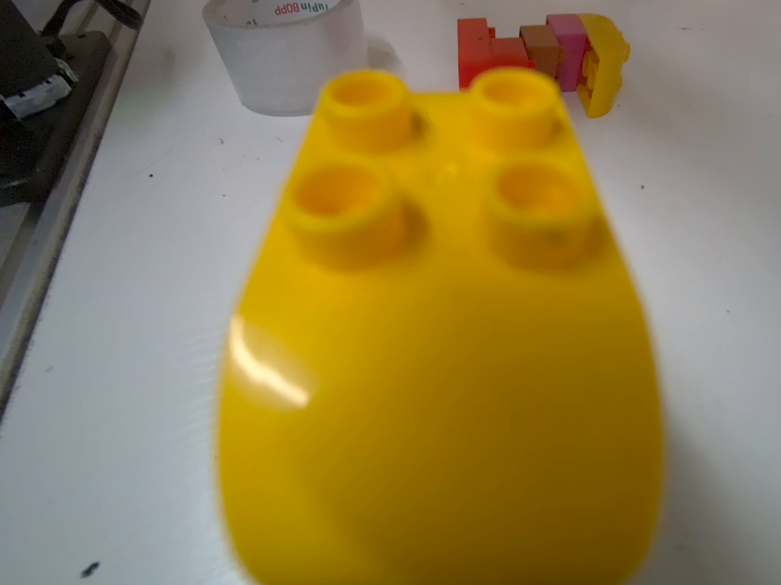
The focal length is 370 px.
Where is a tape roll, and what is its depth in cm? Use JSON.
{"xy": [288, 31], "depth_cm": 21.9}
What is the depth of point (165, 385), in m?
0.13
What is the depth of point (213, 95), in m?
0.25
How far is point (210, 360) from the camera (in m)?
0.14
